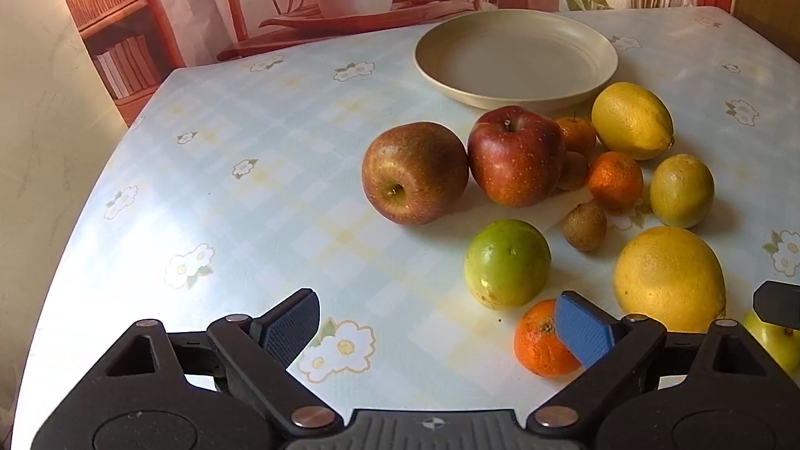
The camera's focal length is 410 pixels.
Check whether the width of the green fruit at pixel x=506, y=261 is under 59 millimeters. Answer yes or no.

yes

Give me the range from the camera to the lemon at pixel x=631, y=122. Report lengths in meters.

0.257 meters

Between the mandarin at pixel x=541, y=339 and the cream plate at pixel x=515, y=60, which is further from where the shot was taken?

the cream plate

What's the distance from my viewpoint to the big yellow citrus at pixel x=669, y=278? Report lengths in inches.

6.7 inches

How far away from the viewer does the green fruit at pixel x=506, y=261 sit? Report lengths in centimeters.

19.6 centimeters

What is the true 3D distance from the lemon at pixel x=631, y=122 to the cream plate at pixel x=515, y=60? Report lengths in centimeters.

16.9 centimeters

